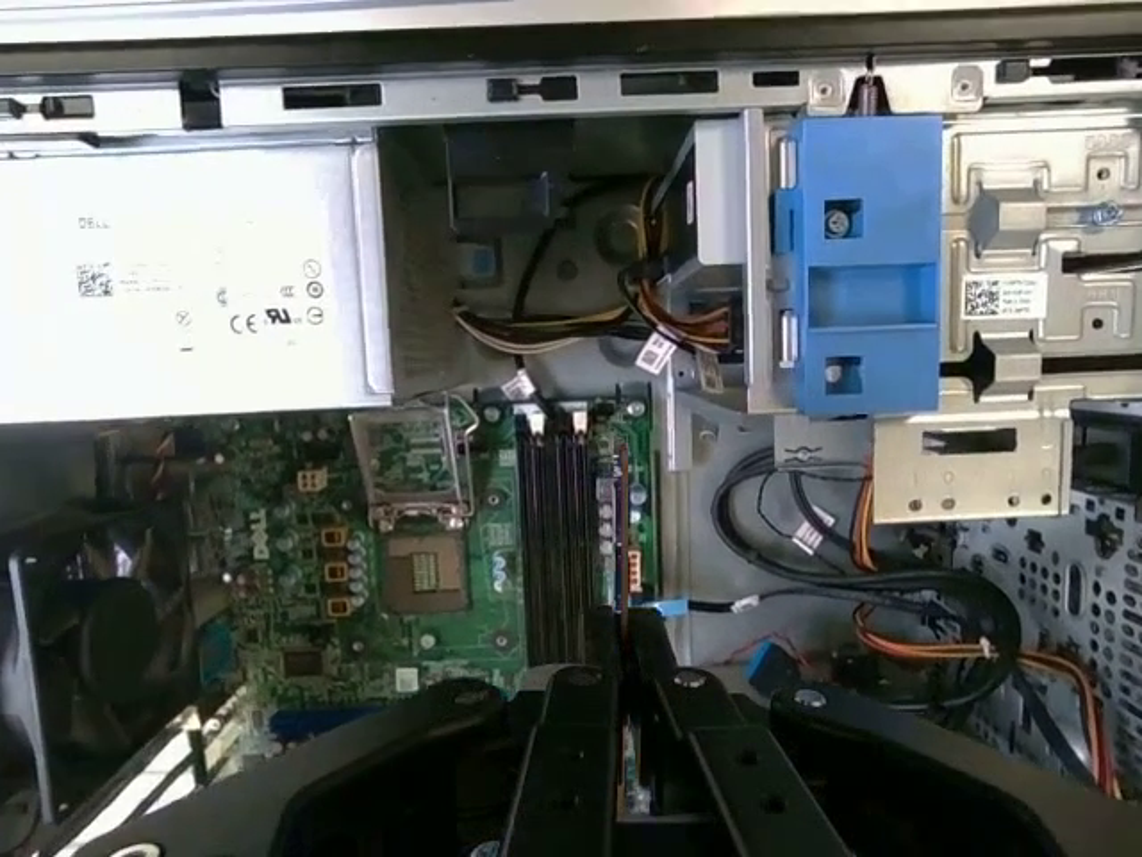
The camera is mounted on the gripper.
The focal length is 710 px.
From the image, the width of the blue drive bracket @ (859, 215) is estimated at 1.8 inches.
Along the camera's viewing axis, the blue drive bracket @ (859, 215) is 7.7 inches out.
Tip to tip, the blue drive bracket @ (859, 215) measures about 3.2 inches.
